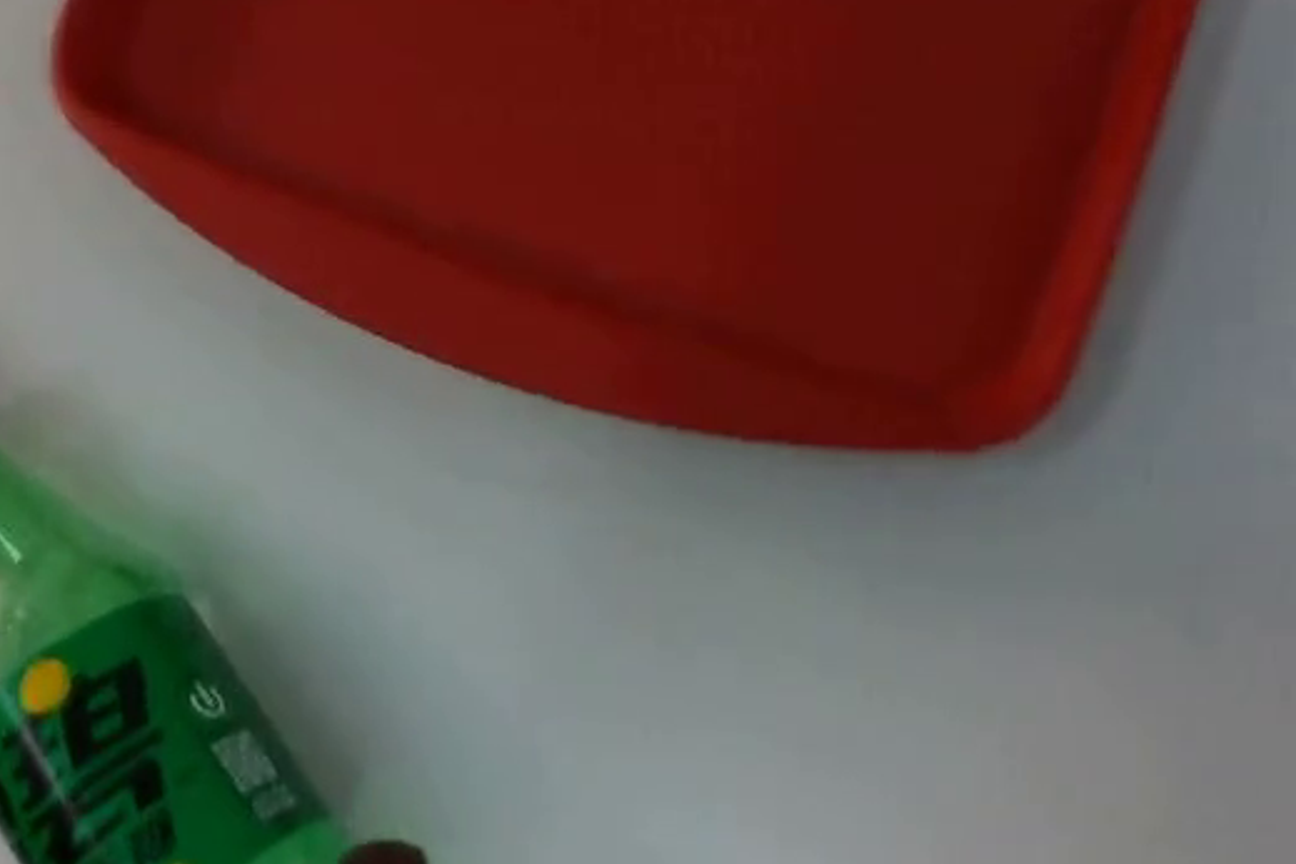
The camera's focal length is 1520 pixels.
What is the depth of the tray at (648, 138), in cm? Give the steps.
Actual size ≈ 23.8 cm
Opposite edges: (118, 168), (1142, 168)
Apparent size = 1142 - 118 = 1024 px
Depth = focal length · actual size / apparent size = 1520 · 23.8 / 1024 = 35.3 cm
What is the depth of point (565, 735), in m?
0.35
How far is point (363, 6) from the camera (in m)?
0.38
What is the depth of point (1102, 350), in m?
0.35
